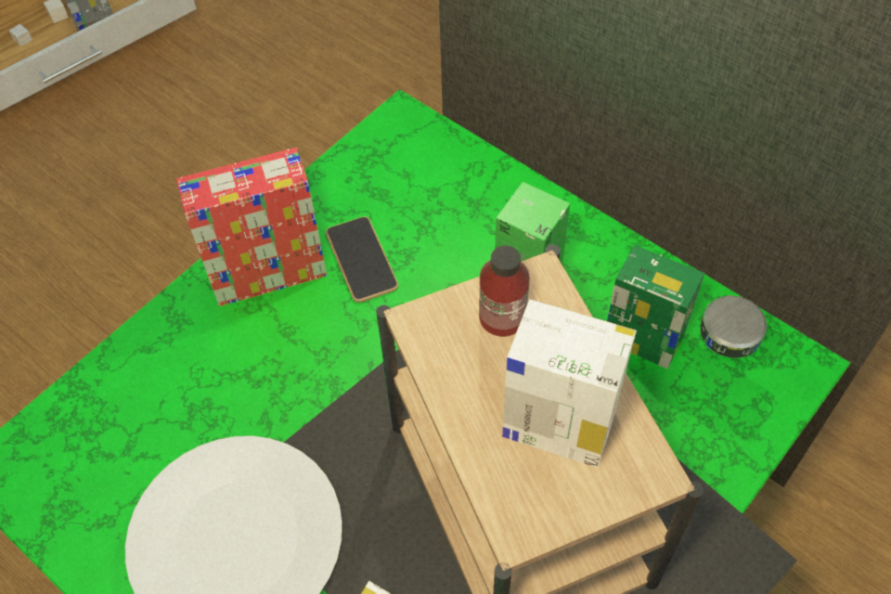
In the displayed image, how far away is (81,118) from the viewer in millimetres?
2545

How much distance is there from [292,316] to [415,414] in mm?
335

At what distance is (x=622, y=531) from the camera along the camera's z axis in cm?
111.9

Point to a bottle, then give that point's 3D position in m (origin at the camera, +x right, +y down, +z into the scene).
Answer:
(503,291), at (0.058, -0.005, 1.033)

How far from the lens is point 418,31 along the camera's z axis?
8.835ft

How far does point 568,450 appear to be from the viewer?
39.57 inches

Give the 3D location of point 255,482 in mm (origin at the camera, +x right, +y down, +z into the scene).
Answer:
(-243, 237, 1315)

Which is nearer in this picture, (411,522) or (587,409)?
(587,409)

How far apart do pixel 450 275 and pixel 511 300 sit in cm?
45.8

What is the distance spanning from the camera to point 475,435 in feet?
3.399

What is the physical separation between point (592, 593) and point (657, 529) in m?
0.151

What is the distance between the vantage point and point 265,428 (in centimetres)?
136.4

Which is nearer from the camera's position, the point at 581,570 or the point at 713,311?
the point at 581,570

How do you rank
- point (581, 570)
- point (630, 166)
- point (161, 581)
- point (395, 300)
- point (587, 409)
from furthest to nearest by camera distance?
point (630, 166)
point (395, 300)
point (161, 581)
point (581, 570)
point (587, 409)

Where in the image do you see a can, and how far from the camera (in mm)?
(732, 327), 1395 mm

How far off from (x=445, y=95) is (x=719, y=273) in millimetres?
581

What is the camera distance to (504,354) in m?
1.088

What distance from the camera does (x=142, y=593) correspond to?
1223mm

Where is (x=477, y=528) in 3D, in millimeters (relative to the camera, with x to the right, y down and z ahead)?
(35, 254, 1124)
